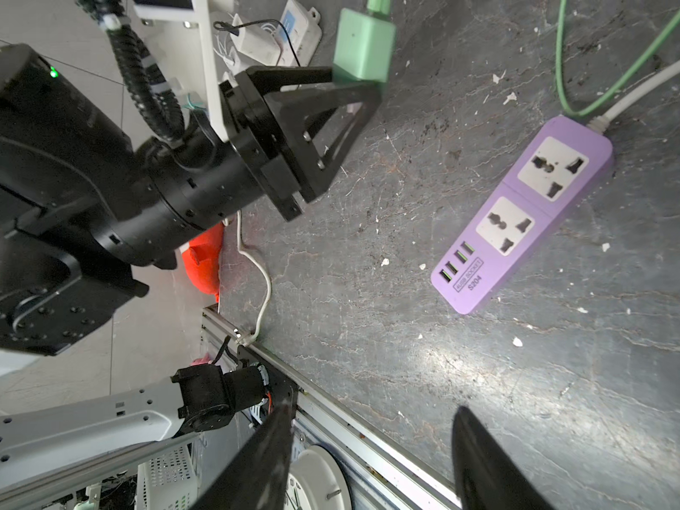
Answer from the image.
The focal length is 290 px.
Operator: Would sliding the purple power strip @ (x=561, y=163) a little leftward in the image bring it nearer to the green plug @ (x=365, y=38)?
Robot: yes
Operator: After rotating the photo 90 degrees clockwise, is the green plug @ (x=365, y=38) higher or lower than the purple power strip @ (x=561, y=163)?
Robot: higher
